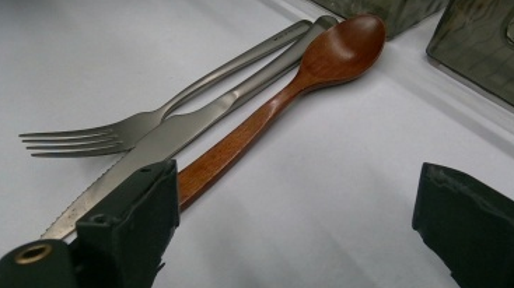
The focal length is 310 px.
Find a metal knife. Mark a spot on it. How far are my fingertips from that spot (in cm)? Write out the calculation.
Where the fingertips would meet: at (289, 171), depth ≈ 11.2 cm
Metal knife: at (182, 127), depth ≈ 16.4 cm
Ahead = object depth − fingertip depth = 16.4 − 11.2 = 5.2 cm
Right of the fingertips ≈ -5.4 cm
Down from the fingertips ≈ -2.1 cm
Straight-line distance = √(ahead² + right² + down²) = √(5.2² + (-5.4)² + (-2.1)²) = 7.8 cm
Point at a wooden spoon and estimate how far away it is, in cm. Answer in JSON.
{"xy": [343, 52], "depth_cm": 18.3}
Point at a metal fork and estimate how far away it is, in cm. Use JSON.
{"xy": [109, 139], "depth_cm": 16.0}
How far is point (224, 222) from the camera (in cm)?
13.4
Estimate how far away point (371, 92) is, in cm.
18.2
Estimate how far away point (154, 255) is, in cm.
7.4
